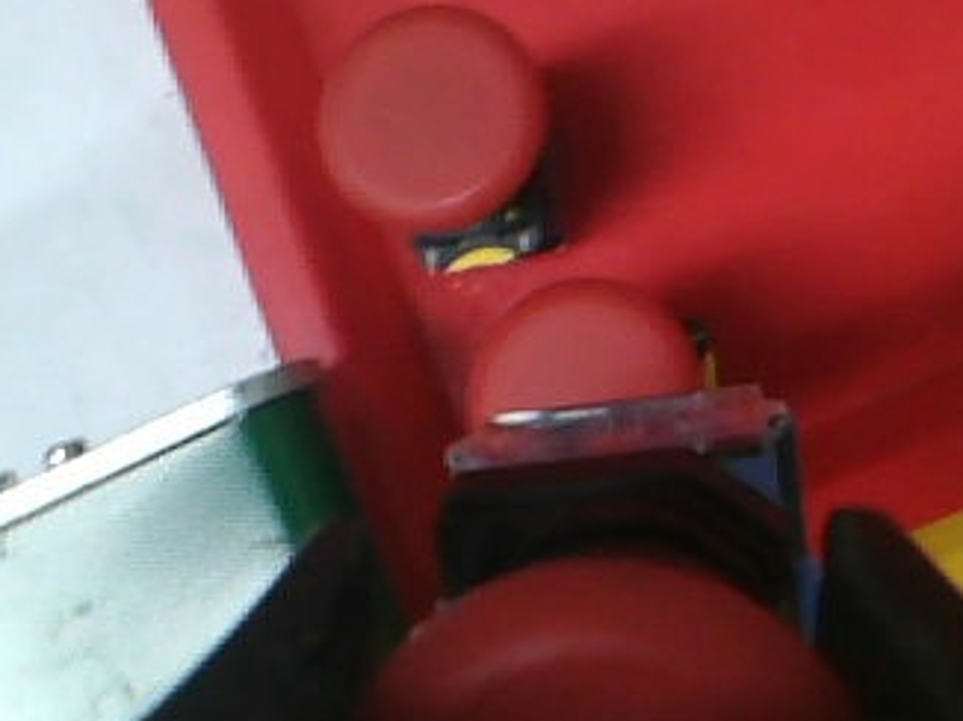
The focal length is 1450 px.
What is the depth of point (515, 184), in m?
0.247
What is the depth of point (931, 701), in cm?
8.5
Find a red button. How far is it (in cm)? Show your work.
Position in the image: (435, 113)
Edges: (352, 201), (513, 40)
Apparent span = √((513 - 352)² + (201 - 40)²) = 228 px
True span ≈ 3.9 cm
Distance from the camera = focal length · true span / apparent span = 1450 · 3.9 / 228 = 24.8 cm
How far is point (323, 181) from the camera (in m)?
0.309
